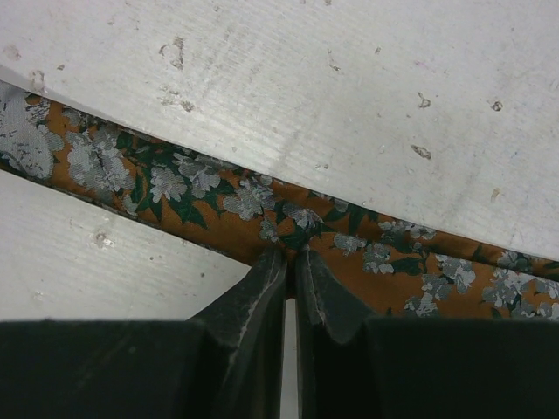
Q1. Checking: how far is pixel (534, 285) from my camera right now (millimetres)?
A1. 172

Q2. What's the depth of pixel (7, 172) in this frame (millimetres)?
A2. 167

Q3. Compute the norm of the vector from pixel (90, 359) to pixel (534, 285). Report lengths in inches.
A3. 7.8

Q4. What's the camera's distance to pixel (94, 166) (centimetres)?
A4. 16.6

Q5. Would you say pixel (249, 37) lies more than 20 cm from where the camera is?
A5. No.

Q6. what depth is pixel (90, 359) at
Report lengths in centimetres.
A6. 3.2

